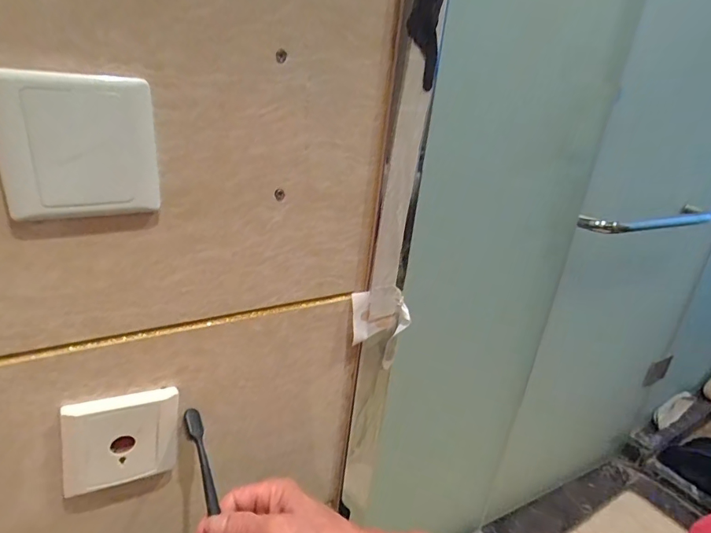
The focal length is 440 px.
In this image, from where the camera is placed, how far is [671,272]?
1.083m

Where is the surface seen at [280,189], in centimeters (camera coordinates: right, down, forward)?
(-6.0, -6.1, 34.5)

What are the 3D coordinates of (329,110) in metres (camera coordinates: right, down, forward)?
(-0.021, -0.121, 0.340)

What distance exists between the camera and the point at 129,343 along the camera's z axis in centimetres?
32.1

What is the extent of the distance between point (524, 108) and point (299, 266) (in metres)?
0.402

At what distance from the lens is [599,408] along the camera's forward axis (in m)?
1.253

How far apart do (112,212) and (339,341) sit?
0.240 metres

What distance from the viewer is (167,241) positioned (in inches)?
12.24

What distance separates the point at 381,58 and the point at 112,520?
1.487 feet

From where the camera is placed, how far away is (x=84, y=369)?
31.0 centimetres

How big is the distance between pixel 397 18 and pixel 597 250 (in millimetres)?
830

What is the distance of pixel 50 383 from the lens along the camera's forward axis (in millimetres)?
301

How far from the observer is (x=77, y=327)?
0.979 ft

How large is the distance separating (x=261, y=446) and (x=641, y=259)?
3.176 ft

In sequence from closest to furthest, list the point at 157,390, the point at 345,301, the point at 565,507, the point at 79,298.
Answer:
the point at 79,298 < the point at 157,390 < the point at 345,301 < the point at 565,507

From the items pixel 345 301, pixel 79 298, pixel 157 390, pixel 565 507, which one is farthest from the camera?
pixel 565 507

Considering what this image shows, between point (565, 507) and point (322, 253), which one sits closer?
point (322, 253)

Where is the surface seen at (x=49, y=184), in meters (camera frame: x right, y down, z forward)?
(-0.180, -0.048, 0.252)

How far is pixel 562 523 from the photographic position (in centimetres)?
110.3

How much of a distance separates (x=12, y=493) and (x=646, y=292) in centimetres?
124.3

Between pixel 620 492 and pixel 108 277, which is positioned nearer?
pixel 108 277

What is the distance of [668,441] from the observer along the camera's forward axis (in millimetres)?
1230
